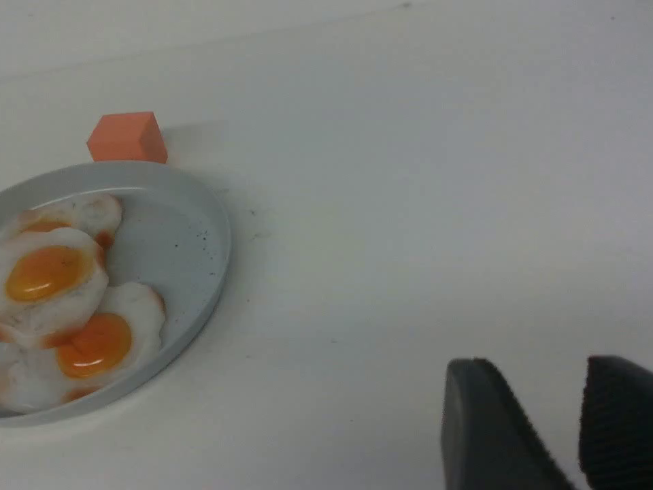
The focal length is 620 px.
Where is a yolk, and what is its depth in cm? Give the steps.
Pixel: (95, 351)
Opposite edges: (66, 375), (125, 321)
Size in the image = √((125 - 66)² + (375 - 321)²) = 80 px
Real size ≈ 3.7 cm
Depth = focal length × real size / size in the image = 620 × 3.7 / 80 = 28.7 cm
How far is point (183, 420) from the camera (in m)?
0.278
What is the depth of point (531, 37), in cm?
46.8
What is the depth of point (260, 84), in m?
0.482
